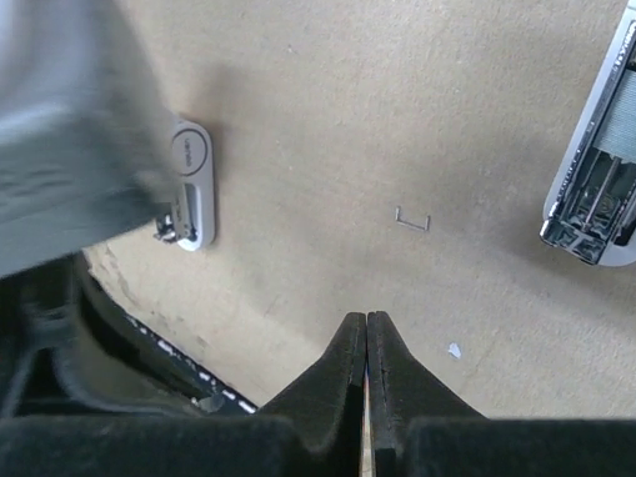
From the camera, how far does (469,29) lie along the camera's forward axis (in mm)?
157

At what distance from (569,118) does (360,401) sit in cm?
10.5

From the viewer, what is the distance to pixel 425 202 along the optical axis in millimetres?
184

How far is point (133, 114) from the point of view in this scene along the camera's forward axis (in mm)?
77

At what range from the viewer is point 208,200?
0.846ft

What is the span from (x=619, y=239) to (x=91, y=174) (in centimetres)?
12.2

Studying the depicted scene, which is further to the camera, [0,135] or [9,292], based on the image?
[9,292]

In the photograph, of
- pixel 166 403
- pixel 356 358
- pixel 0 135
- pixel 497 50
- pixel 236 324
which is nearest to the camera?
pixel 0 135

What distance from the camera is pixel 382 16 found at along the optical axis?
0.574 ft

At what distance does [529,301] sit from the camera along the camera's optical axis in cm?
16.9

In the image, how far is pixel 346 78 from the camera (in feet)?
0.628

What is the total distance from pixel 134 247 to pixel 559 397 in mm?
246

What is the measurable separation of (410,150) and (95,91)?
4.99 inches

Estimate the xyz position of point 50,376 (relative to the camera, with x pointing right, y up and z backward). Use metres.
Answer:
(-0.060, -0.031, -0.127)

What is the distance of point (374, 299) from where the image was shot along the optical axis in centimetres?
21.3

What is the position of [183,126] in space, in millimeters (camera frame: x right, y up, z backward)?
(-56, 46, -236)

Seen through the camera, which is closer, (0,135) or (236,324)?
(0,135)

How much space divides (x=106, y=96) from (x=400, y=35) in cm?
12.3

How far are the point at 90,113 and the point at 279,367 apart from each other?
214 mm

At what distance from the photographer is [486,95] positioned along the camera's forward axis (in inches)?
6.27

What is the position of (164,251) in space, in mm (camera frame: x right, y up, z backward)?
(-83, -8, -306)

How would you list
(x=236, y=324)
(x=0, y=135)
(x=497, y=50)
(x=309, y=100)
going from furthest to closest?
(x=236, y=324), (x=309, y=100), (x=497, y=50), (x=0, y=135)

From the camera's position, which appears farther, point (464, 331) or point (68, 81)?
point (464, 331)
